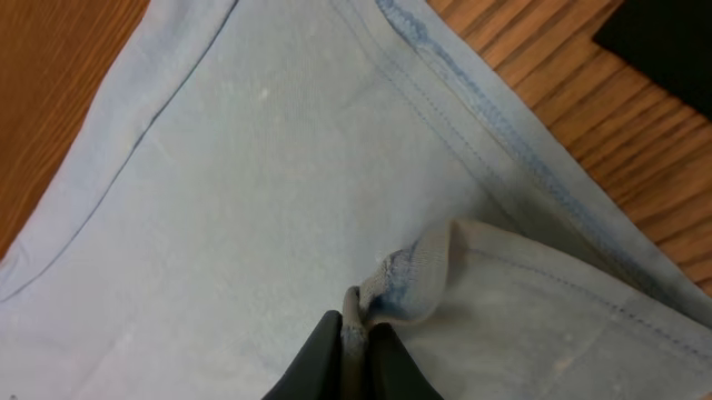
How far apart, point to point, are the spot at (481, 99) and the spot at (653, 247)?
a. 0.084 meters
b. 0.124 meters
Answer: a. 0.084 meters
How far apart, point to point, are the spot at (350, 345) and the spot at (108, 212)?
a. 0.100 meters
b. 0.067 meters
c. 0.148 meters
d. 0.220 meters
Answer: d. 0.220 meters
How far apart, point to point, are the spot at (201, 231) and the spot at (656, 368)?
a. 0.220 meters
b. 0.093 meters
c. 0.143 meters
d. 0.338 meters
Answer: a. 0.220 meters
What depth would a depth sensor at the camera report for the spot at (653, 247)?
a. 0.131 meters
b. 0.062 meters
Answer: a. 0.131 meters
